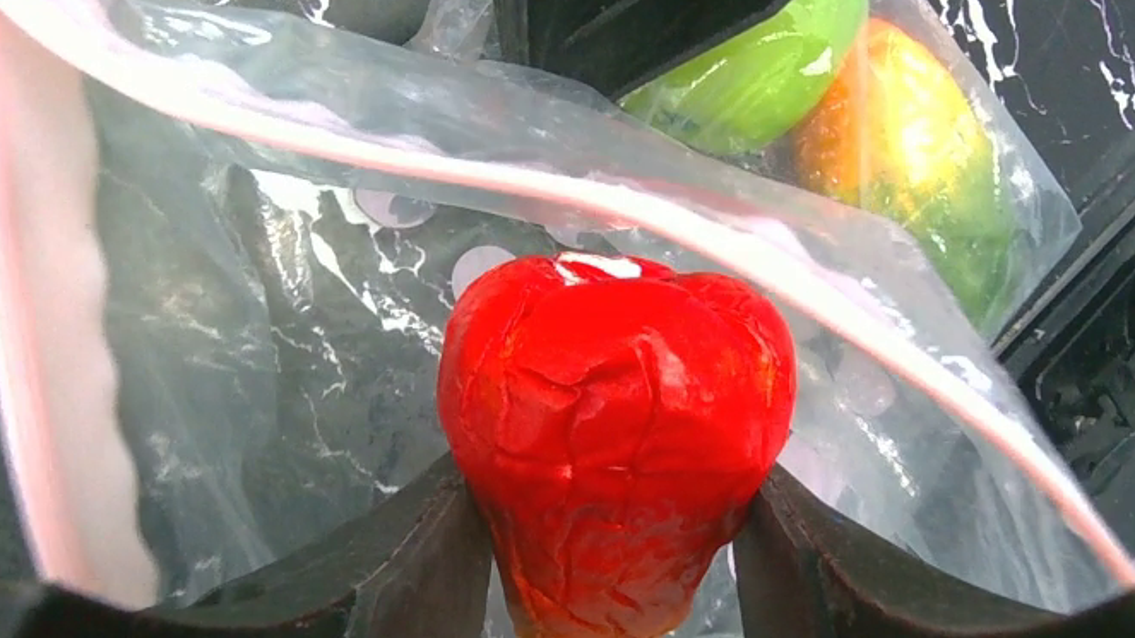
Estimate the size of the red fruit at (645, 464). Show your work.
Physical size ≈ 6.1 cm
Edge pixels: (570, 254), (693, 594)
Size in the image = √((693 − 570)² + (594 − 254)²) = 362 px
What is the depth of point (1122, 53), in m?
0.365
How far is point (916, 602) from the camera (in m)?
0.070
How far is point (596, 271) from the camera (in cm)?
11.4
